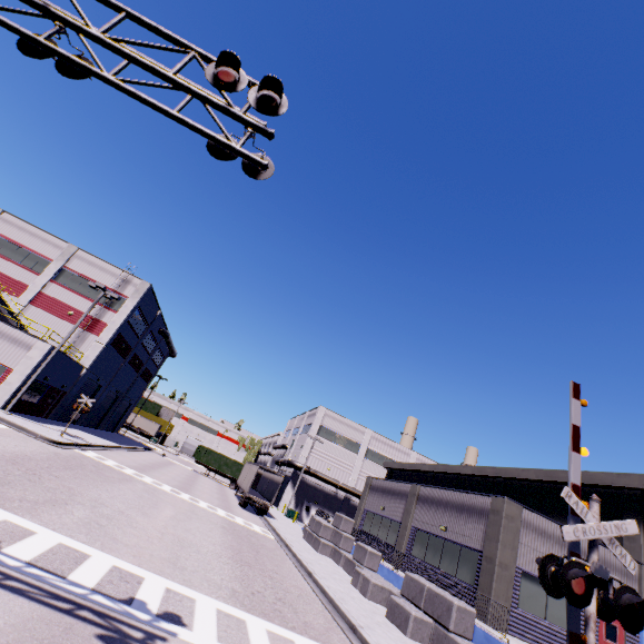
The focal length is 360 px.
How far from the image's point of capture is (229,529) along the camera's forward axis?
20.7m

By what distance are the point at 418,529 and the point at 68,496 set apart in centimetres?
1910

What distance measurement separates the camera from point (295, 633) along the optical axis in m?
10.1

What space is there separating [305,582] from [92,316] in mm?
30353

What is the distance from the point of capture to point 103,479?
18.4 metres

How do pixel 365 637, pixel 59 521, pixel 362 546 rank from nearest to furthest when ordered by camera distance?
pixel 59 521
pixel 365 637
pixel 362 546

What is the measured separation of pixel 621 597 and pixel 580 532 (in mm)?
1194

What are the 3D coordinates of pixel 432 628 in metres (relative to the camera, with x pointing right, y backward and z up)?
(4.31, -14.35, -11.98)

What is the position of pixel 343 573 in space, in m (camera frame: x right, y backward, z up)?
(1.27, -21.89, -15.05)

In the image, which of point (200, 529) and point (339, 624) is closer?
point (339, 624)

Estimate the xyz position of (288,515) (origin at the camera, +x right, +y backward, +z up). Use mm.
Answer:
(-4009, -43626, -23205)

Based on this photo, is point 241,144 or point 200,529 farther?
point 200,529

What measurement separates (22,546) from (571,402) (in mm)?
12669

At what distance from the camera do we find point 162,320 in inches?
1875

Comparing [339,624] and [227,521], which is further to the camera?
[227,521]

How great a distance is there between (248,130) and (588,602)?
36.2 feet

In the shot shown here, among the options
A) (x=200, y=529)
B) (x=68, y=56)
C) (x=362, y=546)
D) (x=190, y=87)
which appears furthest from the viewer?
(x=362, y=546)

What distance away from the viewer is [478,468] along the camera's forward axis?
30887 millimetres

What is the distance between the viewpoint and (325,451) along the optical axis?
5245cm

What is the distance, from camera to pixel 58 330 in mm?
33448

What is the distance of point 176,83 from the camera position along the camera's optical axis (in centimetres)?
611

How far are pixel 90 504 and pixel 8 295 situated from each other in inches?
1070

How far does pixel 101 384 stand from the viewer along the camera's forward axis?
127 feet
